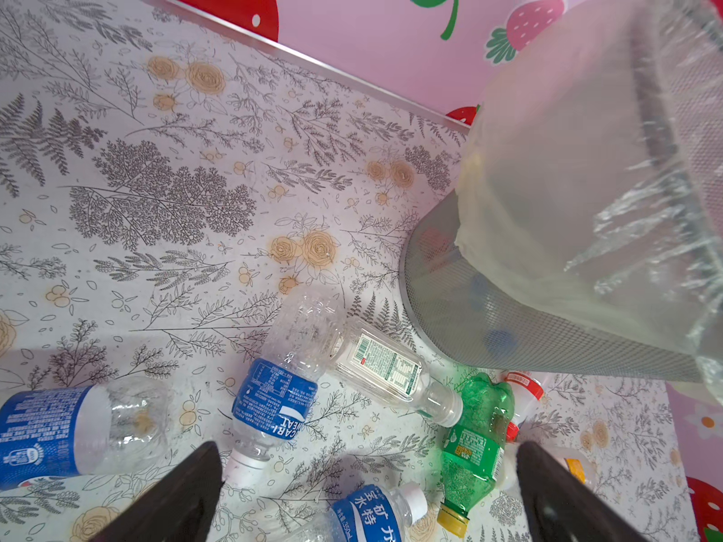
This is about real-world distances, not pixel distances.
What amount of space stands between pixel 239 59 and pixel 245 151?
0.382ft

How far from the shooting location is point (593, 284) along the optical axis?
0.494 feet

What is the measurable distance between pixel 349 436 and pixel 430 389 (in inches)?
3.93

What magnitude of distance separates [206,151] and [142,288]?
0.491ft

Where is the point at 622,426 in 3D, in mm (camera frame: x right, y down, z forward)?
(457, 254, 503)

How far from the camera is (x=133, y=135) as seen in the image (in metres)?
0.32

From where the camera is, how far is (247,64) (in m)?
0.39

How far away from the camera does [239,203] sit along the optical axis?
34.0cm

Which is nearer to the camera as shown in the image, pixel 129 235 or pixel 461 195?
pixel 461 195

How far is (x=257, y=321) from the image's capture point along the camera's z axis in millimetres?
316

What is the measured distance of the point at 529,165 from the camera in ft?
0.56

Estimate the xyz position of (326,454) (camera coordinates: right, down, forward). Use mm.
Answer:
(-35, 178, 309)

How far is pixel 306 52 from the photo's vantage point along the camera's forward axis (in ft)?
1.46

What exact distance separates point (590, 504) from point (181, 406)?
12.02 inches

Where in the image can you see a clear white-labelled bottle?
(382,366)

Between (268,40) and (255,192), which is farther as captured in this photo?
(268,40)

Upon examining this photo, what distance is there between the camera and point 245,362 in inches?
11.89

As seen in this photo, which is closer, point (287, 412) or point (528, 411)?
point (287, 412)
